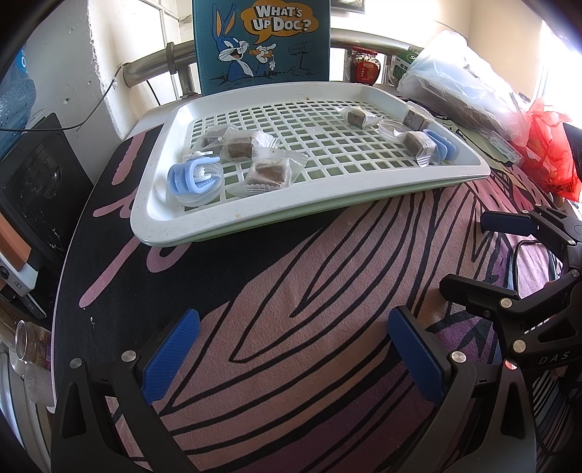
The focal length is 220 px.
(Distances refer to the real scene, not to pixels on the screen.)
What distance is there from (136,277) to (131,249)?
2.8cm

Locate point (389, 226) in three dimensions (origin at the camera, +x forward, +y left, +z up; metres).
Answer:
(0.151, -0.070, 0.013)

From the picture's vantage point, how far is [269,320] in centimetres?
11.3

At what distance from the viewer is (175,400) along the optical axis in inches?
3.26

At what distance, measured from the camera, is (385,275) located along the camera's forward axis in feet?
0.419

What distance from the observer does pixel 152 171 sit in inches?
5.36

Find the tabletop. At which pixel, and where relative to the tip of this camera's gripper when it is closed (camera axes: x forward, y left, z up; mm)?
(327, 291), offset (-8, -20, 8)

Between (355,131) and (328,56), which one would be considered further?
(328,56)

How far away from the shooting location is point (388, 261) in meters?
0.134

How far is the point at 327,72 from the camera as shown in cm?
35.3

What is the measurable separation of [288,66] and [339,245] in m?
0.400

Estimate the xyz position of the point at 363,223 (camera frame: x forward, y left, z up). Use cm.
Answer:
(15.2, -5.0, 1.4)

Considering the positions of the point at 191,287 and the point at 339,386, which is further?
the point at 191,287

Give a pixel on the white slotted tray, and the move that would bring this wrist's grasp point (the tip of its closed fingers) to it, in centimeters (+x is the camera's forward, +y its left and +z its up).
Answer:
[174,226], offset (-2.7, 6.1, 4.4)

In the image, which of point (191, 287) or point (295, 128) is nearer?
point (191, 287)

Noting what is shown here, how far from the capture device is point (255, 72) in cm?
32.9

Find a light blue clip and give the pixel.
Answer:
[194, 178]

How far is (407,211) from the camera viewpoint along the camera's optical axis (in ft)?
0.525

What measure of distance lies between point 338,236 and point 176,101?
48.1 centimetres

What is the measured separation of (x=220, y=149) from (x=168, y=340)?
6.06 inches
